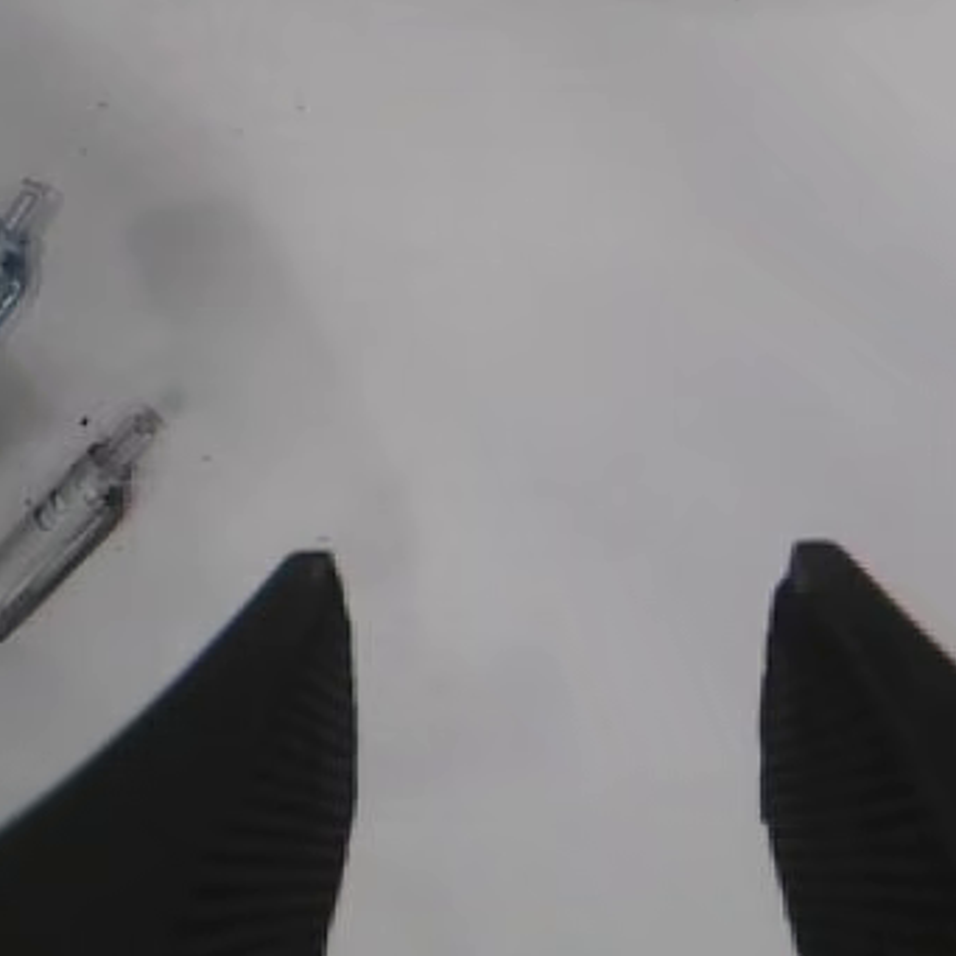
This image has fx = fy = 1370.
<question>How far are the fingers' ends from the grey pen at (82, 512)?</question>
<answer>204 mm.</answer>
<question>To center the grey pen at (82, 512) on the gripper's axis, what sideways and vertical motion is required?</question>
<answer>98 mm left, then 92 mm down.</answer>
